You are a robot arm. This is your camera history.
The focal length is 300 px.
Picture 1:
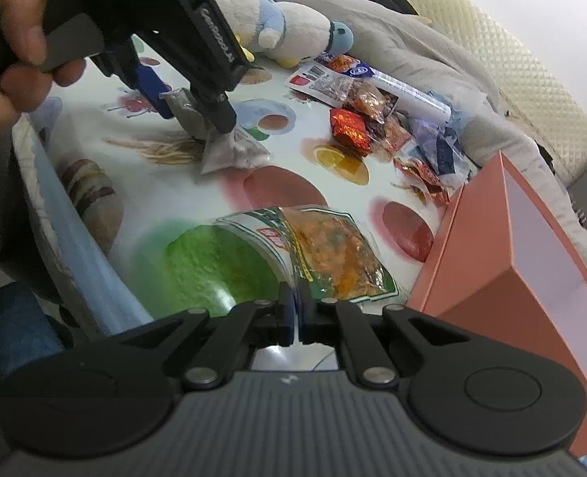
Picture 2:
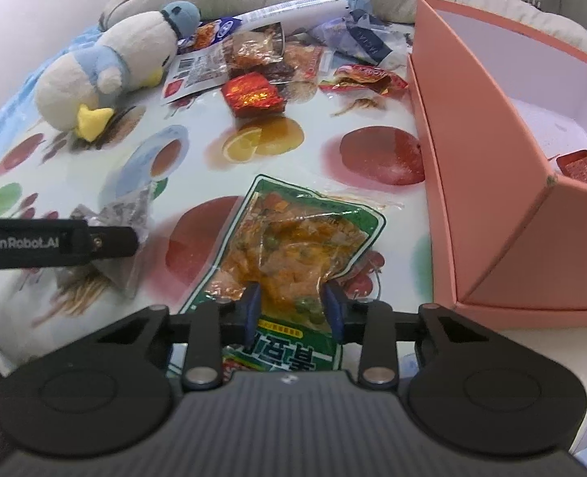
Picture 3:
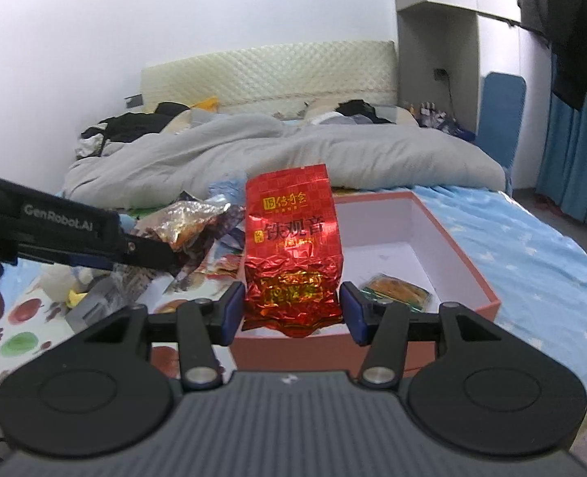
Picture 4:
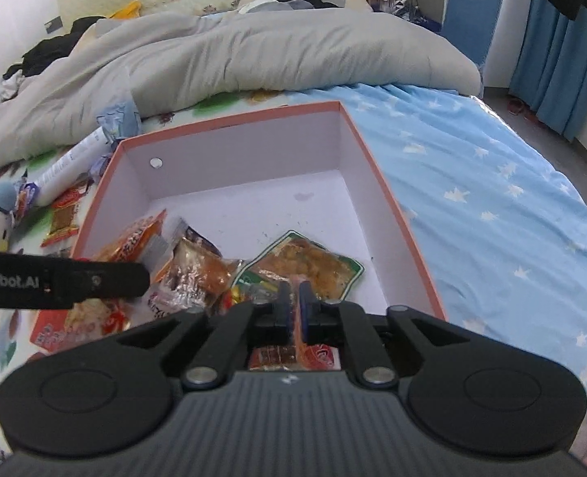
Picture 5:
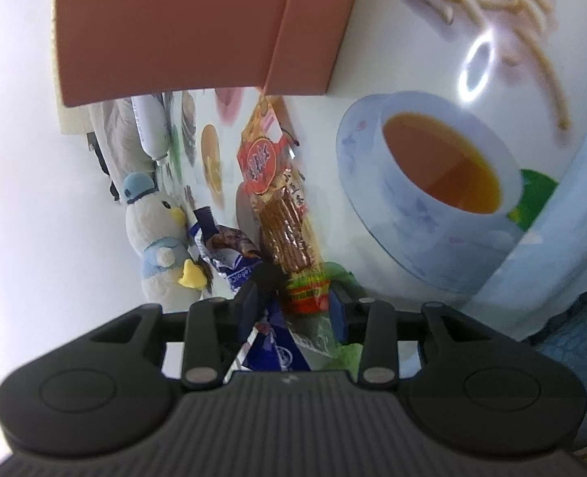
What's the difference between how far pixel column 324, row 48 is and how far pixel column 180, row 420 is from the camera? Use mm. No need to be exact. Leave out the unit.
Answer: 80
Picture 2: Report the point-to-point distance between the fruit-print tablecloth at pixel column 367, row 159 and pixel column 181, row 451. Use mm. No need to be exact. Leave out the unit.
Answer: 253
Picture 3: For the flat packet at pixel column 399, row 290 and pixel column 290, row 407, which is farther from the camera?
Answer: flat packet at pixel column 399, row 290
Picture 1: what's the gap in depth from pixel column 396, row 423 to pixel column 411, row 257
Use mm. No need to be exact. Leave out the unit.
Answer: 270
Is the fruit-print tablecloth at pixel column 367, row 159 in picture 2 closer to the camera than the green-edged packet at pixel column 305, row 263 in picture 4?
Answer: Yes
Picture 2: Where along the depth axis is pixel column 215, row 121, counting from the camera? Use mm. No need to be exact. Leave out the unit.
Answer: 297
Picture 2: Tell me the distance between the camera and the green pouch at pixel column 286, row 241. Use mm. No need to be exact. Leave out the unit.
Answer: 161
